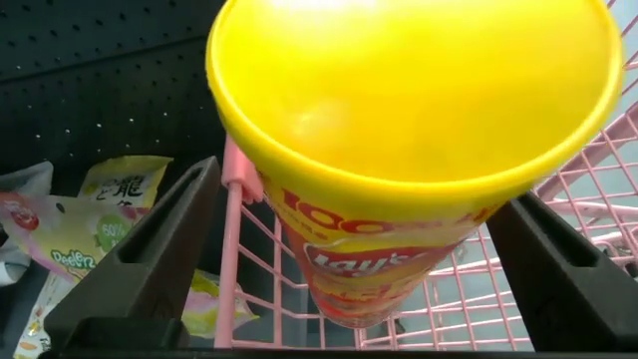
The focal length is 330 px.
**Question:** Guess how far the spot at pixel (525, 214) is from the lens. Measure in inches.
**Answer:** It's 3.4 in away.

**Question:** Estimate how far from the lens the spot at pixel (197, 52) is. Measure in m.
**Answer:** 0.303 m.

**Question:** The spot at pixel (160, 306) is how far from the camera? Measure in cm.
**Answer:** 7.5 cm or so.

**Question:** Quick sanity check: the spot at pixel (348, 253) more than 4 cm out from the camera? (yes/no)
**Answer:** Yes

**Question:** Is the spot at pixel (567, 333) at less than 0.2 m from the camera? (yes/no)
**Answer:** Yes

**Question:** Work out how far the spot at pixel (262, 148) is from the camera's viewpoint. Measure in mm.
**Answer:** Its depth is about 46 mm.

